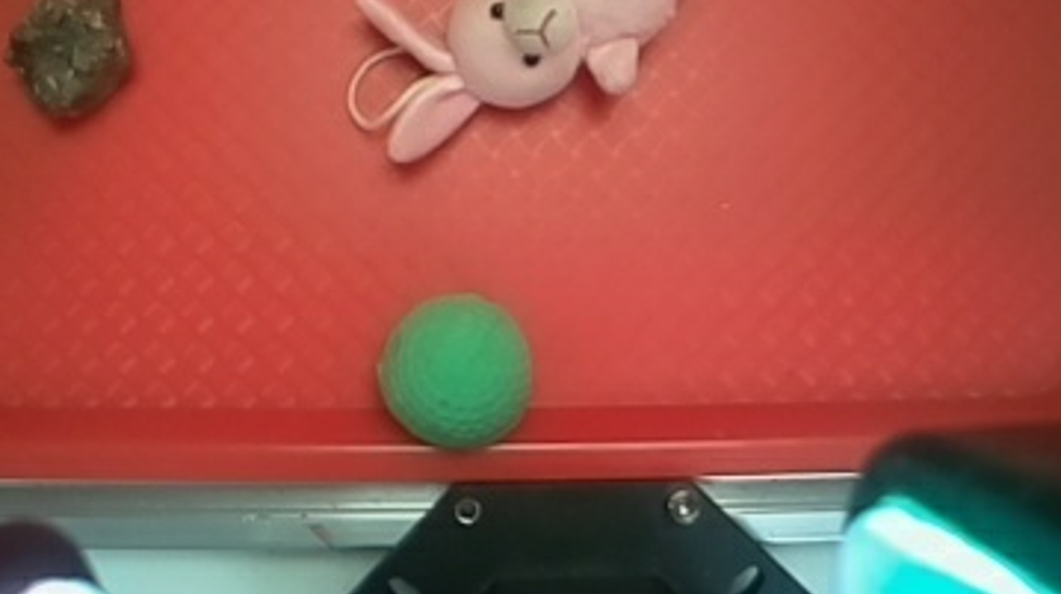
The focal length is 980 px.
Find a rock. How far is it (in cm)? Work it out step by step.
Location: (72, 42)
Opposite edges: (28, 95), (120, 3)
Apparent size = √((120 - 28)² + (95 - 3)²) = 130 px
Real size ≈ 3.8 cm
Depth = focal length · real size / apparent size = 980 · 3.8 / 130 = 28.6 cm
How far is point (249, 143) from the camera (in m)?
0.289
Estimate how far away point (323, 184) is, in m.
0.289
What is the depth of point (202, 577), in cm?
27.7
